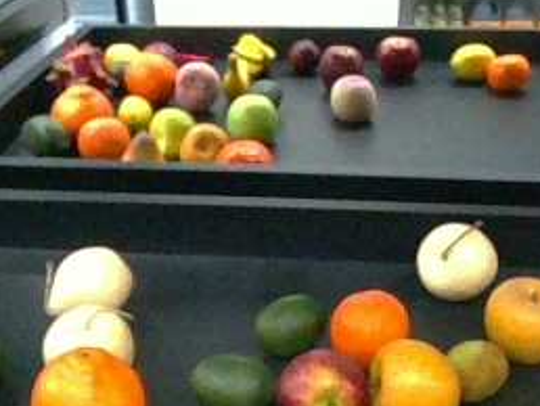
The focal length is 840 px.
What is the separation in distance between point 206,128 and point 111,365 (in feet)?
2.145

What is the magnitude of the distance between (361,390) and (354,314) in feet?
0.359

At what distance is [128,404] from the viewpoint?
0.689m

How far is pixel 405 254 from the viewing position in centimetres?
104.0

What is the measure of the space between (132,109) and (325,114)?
1.248ft

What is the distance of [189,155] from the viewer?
4.214 feet

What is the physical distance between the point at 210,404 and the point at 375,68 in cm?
127.6

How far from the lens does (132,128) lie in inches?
56.85

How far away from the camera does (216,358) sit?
0.774 meters

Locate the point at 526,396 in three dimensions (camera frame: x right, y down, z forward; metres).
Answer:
(0.248, 0.187, 0.781)

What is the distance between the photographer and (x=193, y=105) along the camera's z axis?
1575mm

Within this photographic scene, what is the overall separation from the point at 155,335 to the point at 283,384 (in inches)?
8.24

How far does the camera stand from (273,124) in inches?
57.24

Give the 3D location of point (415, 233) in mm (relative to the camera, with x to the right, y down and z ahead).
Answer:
(181, 39, 1033)

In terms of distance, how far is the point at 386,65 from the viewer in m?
1.839

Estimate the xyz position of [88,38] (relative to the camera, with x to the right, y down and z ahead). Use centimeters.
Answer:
(-39.9, -35.9, 191.1)

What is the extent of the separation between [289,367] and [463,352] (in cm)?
17.8

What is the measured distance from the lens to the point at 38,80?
1.448m
